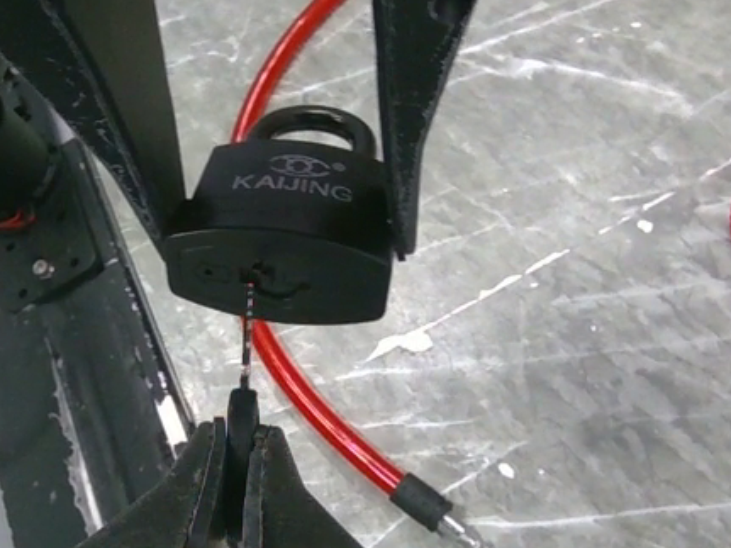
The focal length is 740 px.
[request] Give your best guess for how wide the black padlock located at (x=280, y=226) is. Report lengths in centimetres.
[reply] ~5.3 centimetres
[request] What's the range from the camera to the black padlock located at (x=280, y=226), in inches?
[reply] ~6.9 inches
